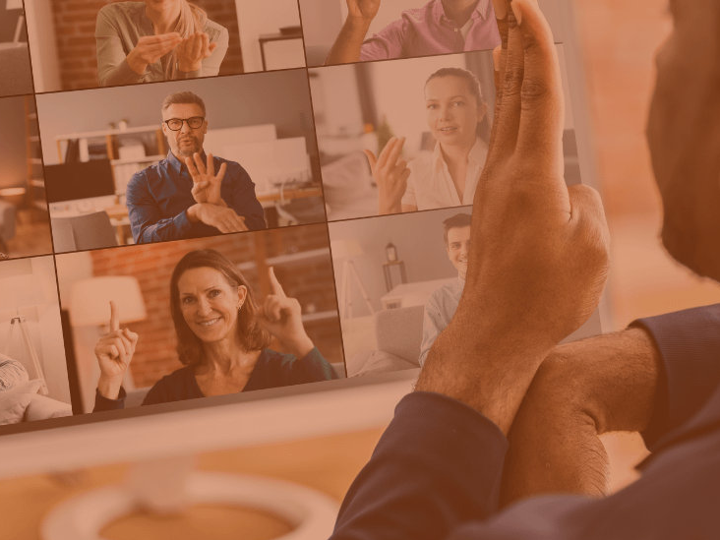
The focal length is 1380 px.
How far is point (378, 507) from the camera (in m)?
0.778
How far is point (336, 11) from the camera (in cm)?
95.5
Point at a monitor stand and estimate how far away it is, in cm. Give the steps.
Position in the image: (174, 497)
Opposite edges: (41, 529), (333, 523)
Apparent size = √((333 − 41)² + (529 − 523)²) = 292 px
Actual size ≈ 24.0 cm
Distance = focal length × actual size ÷ apparent size = 1380 × 24.0 ÷ 292 = 113.4 cm
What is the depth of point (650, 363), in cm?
86.1
